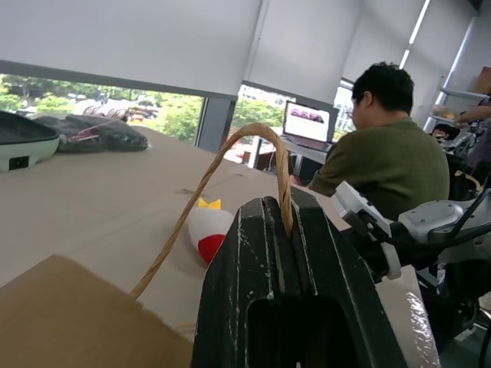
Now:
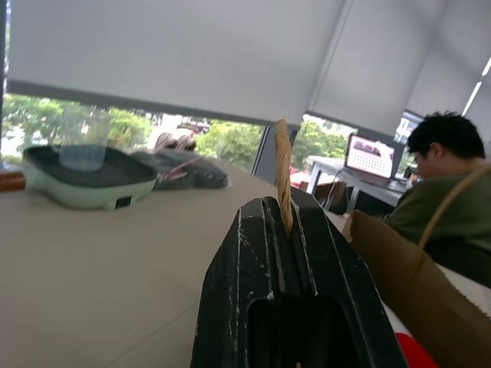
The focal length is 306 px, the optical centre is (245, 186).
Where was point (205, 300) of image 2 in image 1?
on the gripper
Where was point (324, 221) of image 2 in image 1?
on the gripper
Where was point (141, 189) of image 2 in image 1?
[40, 150]
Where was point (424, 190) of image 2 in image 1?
[347, 142]
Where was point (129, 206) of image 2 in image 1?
[27, 168]
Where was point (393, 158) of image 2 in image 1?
[328, 122]
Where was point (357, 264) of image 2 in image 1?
on the gripper
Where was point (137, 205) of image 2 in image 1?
[38, 168]
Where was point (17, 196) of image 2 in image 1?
out of view
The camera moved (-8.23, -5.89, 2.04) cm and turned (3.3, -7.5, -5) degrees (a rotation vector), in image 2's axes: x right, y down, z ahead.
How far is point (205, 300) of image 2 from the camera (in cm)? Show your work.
Same point in image 1: it moves with the camera, so can't triangulate
Estimated depth: about 6.0 cm
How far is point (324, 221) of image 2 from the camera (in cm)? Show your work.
Same point in image 1: it moves with the camera, so can't triangulate
Estimated depth: about 7.0 cm
